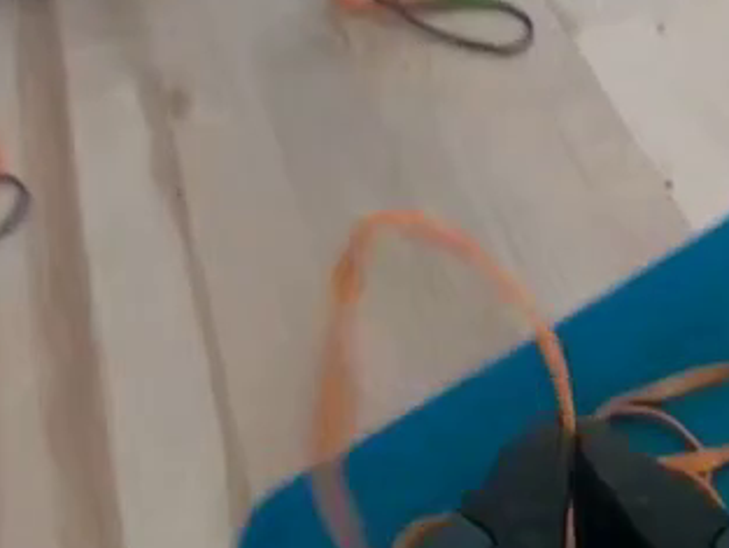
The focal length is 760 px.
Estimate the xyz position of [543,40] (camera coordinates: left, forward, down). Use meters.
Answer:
(-0.083, 0.344, -0.107)

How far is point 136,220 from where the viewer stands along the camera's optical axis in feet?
1.17

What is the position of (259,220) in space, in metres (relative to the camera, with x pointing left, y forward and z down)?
(0.043, 0.337, -0.022)

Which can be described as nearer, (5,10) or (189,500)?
(189,500)

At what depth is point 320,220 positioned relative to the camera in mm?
328

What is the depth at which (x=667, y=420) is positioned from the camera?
23.3 cm

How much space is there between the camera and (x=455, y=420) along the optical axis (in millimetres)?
211

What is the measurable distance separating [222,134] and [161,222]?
0.168 ft

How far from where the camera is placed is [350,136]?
347 millimetres

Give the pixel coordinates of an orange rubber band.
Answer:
(429, 276)

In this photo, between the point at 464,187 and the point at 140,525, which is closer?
the point at 140,525

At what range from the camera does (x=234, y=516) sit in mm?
272

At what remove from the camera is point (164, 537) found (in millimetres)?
276

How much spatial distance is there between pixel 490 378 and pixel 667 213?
0.12 metres

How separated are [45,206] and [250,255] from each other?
0.11 m

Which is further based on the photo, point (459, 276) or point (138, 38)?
point (138, 38)

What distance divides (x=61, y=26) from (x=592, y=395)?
35.7 centimetres

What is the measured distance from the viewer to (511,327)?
0.905 feet
